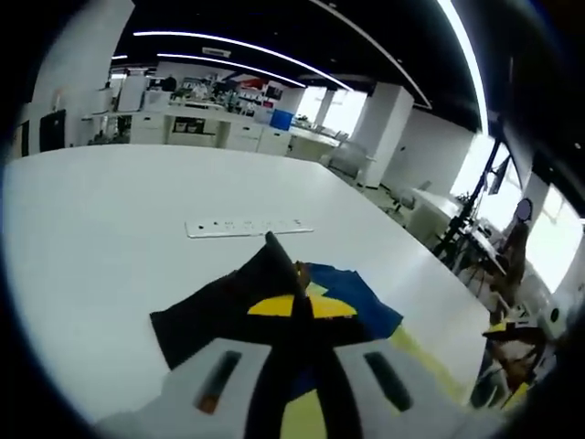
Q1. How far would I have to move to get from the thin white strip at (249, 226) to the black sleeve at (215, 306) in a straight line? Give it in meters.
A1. 0.213

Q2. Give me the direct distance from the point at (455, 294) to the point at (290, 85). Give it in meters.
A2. 6.904

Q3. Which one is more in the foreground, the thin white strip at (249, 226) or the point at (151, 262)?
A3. point at (151, 262)

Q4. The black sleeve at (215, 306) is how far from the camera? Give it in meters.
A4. 0.215

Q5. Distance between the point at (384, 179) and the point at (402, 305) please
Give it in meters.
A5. 4.868

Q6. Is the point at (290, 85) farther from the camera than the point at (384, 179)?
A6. yes

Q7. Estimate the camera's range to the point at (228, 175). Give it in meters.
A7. 0.591

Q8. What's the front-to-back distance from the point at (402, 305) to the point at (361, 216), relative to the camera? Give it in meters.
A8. 0.319

